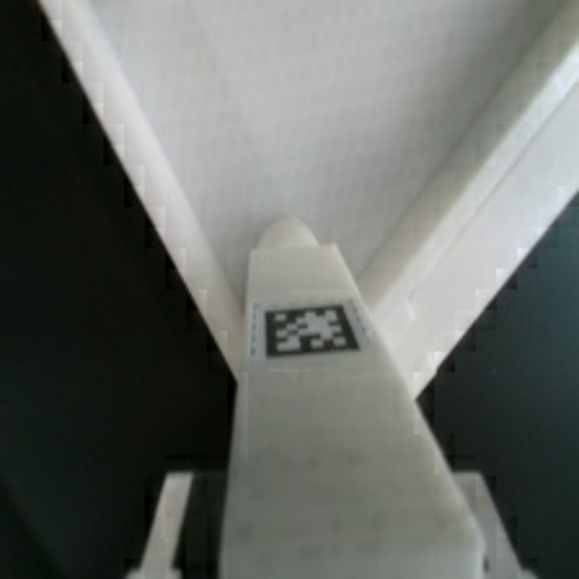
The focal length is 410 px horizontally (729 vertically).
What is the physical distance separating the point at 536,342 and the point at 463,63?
0.282ft

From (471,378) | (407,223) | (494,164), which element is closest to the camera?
(494,164)

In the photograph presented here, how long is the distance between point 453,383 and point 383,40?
0.096 metres

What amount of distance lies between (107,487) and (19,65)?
0.104 meters

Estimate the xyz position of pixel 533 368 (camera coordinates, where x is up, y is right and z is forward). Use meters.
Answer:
(-0.023, 0.116, 0.199)

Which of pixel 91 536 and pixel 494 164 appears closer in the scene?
pixel 494 164

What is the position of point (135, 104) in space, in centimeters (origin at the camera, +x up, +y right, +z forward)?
(3.8, -6.0, 15.5)

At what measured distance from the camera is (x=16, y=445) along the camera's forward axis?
178 mm

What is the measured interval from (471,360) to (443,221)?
2.39 inches

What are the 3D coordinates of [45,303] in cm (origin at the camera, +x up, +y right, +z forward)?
(-0.4, -10.2, 16.9)

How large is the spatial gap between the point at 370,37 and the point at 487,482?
0.137 m

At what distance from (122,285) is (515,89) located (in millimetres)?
166

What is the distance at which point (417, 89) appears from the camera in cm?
16.9

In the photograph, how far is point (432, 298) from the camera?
157 millimetres

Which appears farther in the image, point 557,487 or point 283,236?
point 557,487

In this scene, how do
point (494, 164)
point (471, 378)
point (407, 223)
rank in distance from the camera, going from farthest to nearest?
point (471, 378) → point (407, 223) → point (494, 164)

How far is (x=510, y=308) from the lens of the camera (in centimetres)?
19.2

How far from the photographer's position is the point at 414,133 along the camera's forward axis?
172 mm

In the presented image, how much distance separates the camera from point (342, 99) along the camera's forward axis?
6.56 inches

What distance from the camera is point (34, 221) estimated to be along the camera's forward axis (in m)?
0.163

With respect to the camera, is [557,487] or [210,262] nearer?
[210,262]

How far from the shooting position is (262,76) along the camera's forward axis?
0.531ft

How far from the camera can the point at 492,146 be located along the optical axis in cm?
15.4
